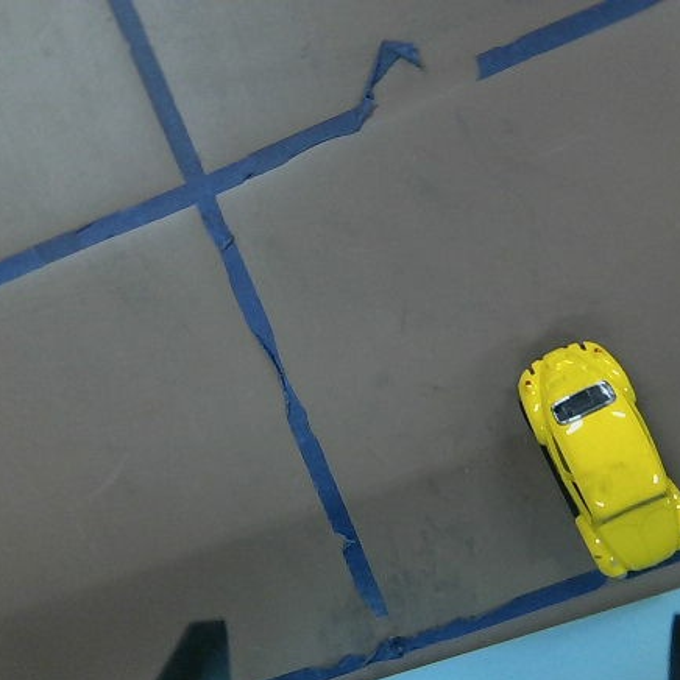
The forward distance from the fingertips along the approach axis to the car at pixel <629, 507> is 14 centimeters.
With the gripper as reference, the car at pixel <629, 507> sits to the right.
